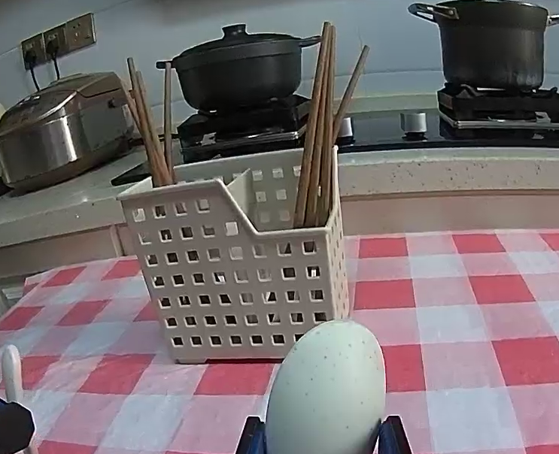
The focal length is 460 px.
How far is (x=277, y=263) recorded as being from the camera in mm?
314

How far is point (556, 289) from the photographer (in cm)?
38.4

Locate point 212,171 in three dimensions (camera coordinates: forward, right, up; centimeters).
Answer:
(38.5, -5.6, 4.7)

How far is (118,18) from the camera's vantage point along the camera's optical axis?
1.110m

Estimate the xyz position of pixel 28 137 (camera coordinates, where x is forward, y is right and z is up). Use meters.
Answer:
(0.832, -0.504, 0.200)

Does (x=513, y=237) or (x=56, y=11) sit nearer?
(x=513, y=237)

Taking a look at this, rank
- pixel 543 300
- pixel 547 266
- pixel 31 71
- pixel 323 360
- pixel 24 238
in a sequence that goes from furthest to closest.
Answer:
pixel 31 71 → pixel 24 238 → pixel 547 266 → pixel 543 300 → pixel 323 360

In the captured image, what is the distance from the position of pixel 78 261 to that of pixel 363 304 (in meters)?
0.471

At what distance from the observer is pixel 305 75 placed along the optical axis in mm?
1097

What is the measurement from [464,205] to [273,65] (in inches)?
16.23

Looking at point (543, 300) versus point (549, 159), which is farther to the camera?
point (549, 159)

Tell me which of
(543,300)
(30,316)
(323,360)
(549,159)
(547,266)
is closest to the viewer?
(323,360)

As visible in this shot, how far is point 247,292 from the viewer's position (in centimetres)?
32.7

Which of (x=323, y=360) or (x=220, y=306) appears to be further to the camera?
(x=220, y=306)

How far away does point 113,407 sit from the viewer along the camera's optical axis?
12.80 inches

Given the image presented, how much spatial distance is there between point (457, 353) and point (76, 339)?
1.210 feet

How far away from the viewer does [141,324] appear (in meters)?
0.449

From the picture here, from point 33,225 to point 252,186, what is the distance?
17.54 inches

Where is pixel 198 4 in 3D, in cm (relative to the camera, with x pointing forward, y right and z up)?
(107.1, -21.0, 56.9)

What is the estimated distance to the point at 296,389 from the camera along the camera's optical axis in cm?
11.8

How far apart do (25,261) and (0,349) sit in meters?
0.276

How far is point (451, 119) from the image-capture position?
0.746 m

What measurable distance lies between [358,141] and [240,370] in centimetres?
40.3
